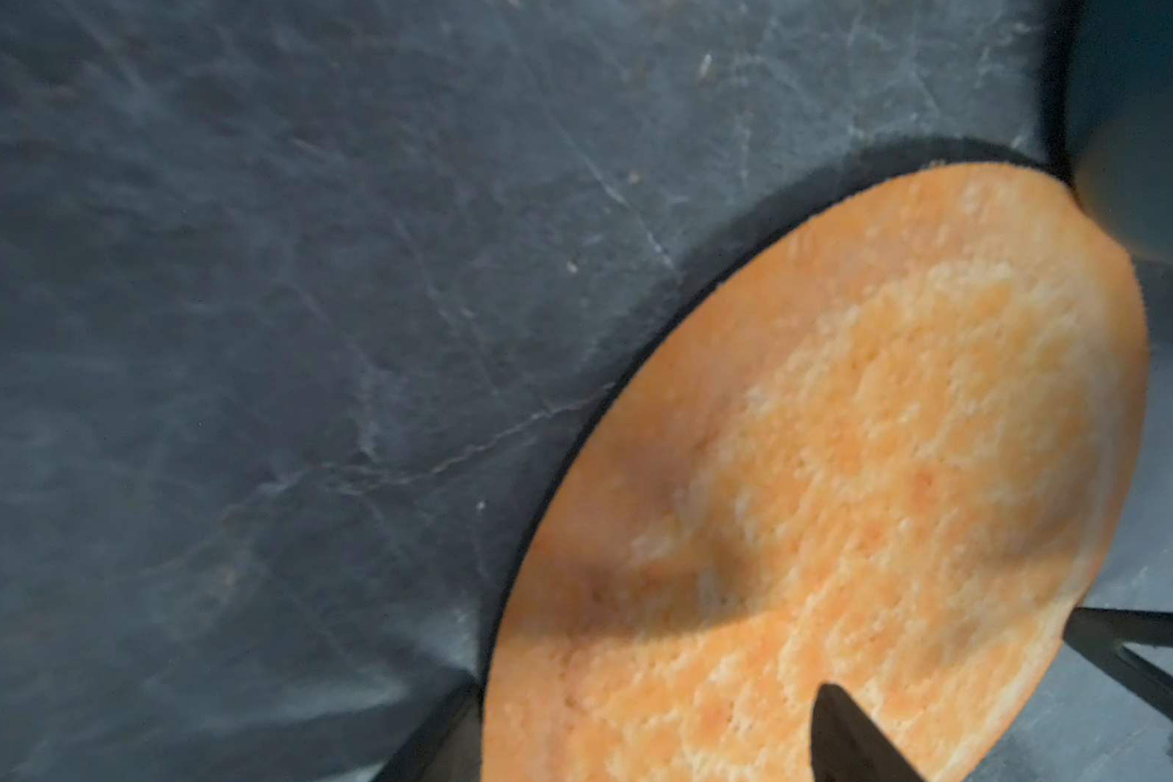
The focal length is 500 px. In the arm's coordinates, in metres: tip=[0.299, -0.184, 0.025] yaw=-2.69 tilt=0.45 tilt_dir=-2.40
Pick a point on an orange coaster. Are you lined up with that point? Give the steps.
Orange coaster: pixel (841, 494)
Spot straight below the gripper: (621, 702)
Gap right in the image ≈ 0.050 m
Gap up in the image ≈ 0.034 m
Image right, in the arm's axes = (cos(yaw), sin(yaw)) = (cos(-2.69), sin(-2.69)) = (-0.900, -0.436)
Image up, in the arm's axes = (-sin(yaw), cos(yaw)) = (0.436, -0.900)
Move = gap right × image right + gap up × image up = 0.050 × (-0.900, -0.436) + 0.034 × (0.436, -0.900) = (-0.030, -0.052) m
Goal = tip + move = (0.299, -0.184) + (-0.030, -0.052) = (0.269, -0.236) m
Distance to move = √((-0.030)² + (-0.052)²) = 0.060 m
Lined up (within 0.02 m)? 0.060 ≥ 0.02, so no
